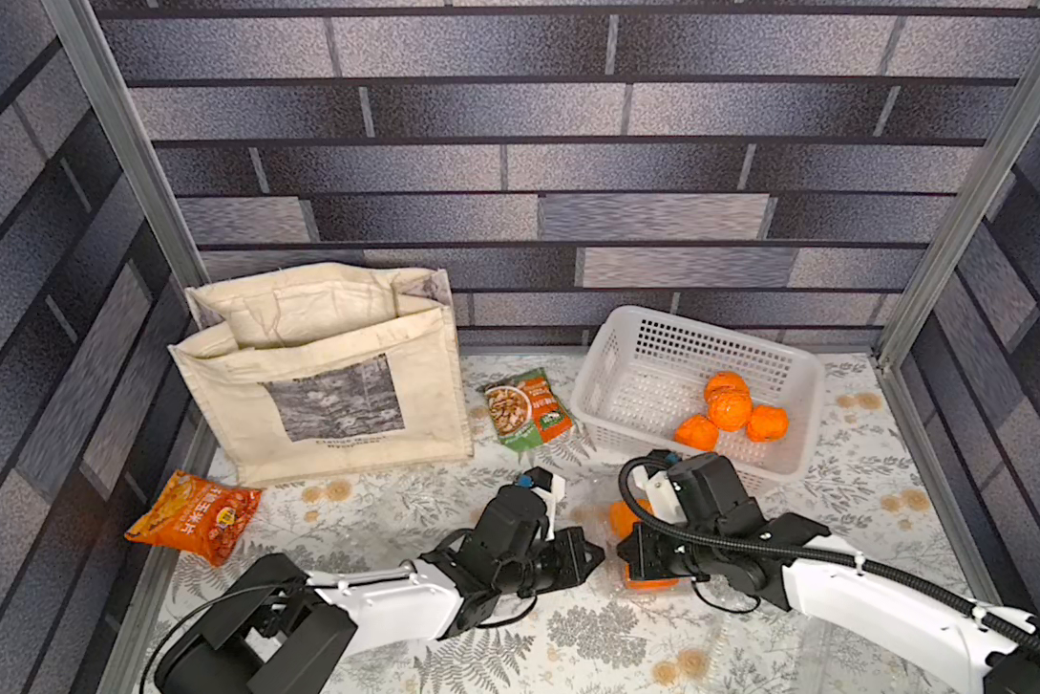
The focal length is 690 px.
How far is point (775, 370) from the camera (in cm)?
112.2
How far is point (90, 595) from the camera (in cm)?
89.2
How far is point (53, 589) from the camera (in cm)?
81.7
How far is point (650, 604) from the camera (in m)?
0.941
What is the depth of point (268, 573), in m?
0.509
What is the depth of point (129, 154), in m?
0.948
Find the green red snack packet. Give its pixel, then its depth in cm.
(525, 410), 112.5 cm
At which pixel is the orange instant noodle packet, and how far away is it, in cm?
(193, 514), 97.4 cm
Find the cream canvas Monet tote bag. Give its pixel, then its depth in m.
(302, 371), 0.871 m
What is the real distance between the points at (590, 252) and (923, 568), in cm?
67.8
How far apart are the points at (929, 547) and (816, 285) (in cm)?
45.9
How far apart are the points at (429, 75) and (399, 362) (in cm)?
37.9
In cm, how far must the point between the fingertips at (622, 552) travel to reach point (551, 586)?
11.7
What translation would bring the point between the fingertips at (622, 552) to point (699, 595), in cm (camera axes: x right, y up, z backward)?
6.9, -2.5, 11.4
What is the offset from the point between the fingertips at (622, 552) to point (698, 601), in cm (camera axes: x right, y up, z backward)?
6.7, -3.1, 11.9
